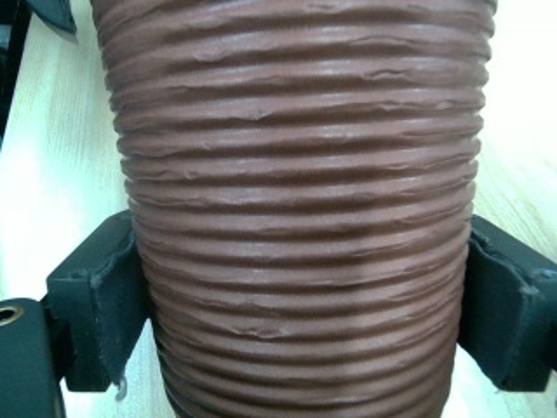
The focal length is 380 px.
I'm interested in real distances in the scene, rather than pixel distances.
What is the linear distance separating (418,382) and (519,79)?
0.24 m

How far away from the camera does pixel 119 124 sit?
0.06 metres

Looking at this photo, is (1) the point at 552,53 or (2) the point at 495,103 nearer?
(2) the point at 495,103

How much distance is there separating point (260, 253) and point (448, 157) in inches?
1.27

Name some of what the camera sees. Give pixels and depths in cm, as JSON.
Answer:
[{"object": "ribbed wall", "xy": [300, 227], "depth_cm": 5.4}]

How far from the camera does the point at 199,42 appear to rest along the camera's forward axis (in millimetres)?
49

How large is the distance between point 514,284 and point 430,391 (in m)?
0.02

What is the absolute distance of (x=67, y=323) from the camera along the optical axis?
0.207 feet

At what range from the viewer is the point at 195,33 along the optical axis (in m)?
0.05

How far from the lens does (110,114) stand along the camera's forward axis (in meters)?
0.23

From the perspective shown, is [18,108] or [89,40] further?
[89,40]

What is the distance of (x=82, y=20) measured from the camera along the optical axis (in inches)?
10.90

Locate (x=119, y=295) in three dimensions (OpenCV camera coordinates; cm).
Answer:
(-3.0, 1.6, 7.0)

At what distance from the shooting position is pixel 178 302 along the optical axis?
64 mm

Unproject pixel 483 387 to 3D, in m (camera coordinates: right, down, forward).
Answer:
(0.083, 0.073, 0.157)

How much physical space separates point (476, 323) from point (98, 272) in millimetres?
74

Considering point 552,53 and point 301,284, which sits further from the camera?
point 552,53

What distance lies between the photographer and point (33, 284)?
17.8cm
